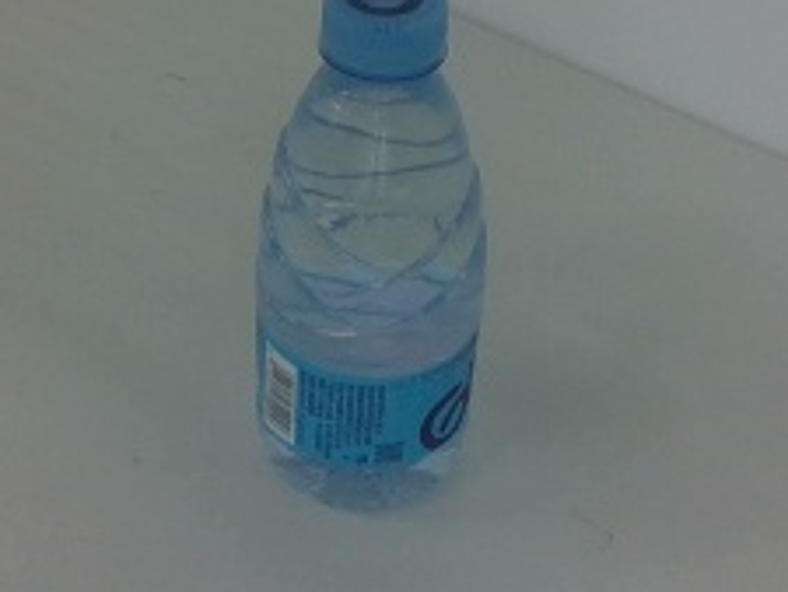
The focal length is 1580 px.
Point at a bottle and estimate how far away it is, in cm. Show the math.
Location: (369, 236)
Opposite edges: (260, 239), (485, 239)
Apparent size = 485 − 260 = 225 px
Real size ≈ 6.1 cm
Depth = focal length × real size ÷ apparent size = 1580 × 6.1 ÷ 225 = 42.8 cm
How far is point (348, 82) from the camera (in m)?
0.393
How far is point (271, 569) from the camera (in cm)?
46.1
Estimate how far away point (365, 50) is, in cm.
38.6
